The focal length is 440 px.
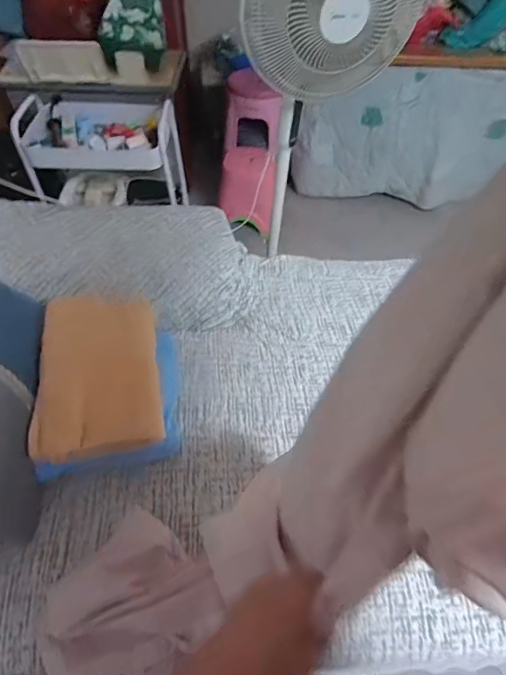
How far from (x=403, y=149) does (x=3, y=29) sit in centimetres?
177.6

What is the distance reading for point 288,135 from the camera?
1.27 m

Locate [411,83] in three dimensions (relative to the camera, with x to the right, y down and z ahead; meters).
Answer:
(0.727, -1.159, 1.949)

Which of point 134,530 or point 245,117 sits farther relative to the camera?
point 245,117

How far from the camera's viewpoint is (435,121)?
6.817 feet

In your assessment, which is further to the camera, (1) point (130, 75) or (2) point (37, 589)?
(1) point (130, 75)

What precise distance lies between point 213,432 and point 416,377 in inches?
28.92

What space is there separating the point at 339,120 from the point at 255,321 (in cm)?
141.4

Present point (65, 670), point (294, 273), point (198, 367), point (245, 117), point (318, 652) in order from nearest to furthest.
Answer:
point (318, 652)
point (65, 670)
point (198, 367)
point (294, 273)
point (245, 117)

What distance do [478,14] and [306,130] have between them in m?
0.89

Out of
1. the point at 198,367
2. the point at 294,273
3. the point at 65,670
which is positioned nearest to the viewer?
the point at 65,670

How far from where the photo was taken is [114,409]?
94.3 centimetres

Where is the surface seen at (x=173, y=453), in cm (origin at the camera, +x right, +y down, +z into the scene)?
(-18.0, 26.4, 102.0)

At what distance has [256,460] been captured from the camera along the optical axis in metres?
1.01

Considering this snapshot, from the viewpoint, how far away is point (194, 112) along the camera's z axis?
264.0 cm

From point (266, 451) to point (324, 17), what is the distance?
96.4 centimetres

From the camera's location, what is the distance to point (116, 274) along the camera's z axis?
1267mm

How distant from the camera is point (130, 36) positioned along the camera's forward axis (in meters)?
1.43

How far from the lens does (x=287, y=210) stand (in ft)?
8.26

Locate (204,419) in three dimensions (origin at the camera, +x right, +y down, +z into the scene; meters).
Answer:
(-0.116, 0.197, 1.071)

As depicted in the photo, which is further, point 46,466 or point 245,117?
point 245,117

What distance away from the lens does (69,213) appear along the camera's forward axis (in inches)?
54.99

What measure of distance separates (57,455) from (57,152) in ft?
3.08
